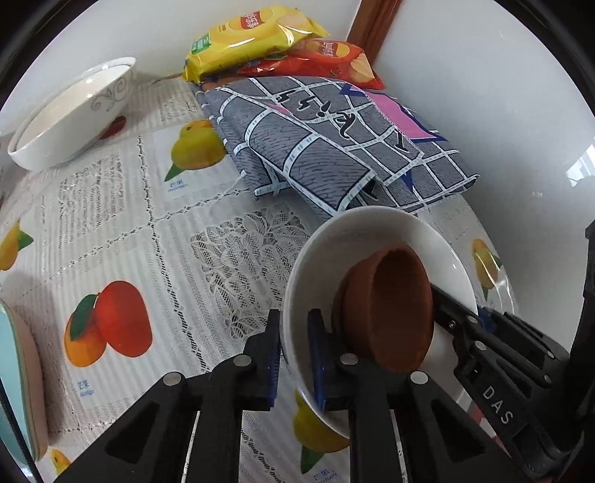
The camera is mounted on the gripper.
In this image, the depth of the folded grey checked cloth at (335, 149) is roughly 12.0 cm.
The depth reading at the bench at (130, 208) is 14.4 cm.
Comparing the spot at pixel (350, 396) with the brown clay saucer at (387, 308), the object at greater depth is the brown clay saucer at (387, 308).
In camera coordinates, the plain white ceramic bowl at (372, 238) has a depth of 12.7 cm.
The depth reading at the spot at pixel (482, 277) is 19.9 cm.
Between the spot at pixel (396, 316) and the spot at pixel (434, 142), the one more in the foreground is the spot at pixel (396, 316).
